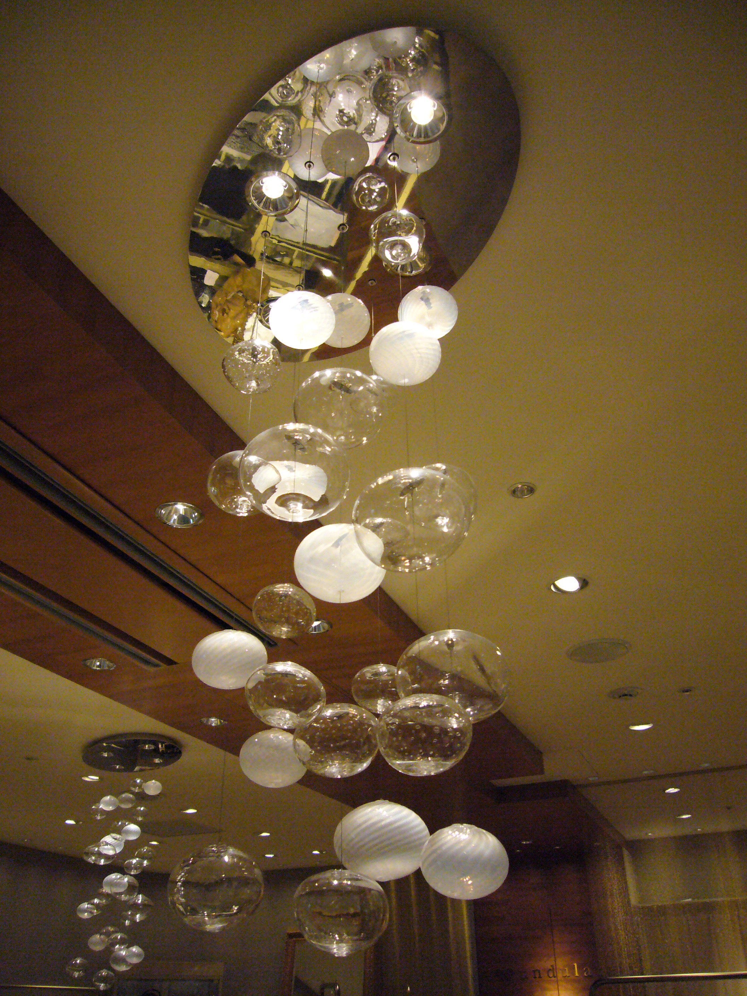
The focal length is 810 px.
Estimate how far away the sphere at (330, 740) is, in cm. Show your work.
Edge pixels: (293, 740), (378, 740)
Physical size ≈ 14.0 cm
Size in pixels = 378 - 293 = 85 px
Distance = focal length · physical size / size in pixels = 810 · 14.0 / 85 = 133.4 cm
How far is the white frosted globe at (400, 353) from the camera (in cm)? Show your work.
Edge pixels: (369, 353), (441, 353)
Physical size ≈ 13.8 cm
Size in pixels = 441 - 369 = 72 px
Distance = focal length · physical size / size in pixels = 810 · 13.8 / 72 = 155.2 cm
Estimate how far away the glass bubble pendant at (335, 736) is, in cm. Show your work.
Edge pixels: (293, 741), (378, 741)
Physical size ≈ 14.1 cm
Size in pixels = 378 - 293 = 85 px
Distance = focal length · physical size / size in pixels = 810 · 14.1 / 85 = 134.4 cm
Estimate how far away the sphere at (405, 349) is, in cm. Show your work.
Edge pixels: (369, 353), (441, 353)
Physical size ≈ 13.8 cm
Size in pixels = 441 - 369 = 72 px
Distance = focal length · physical size / size in pixels = 810 · 13.8 / 72 = 155.2 cm
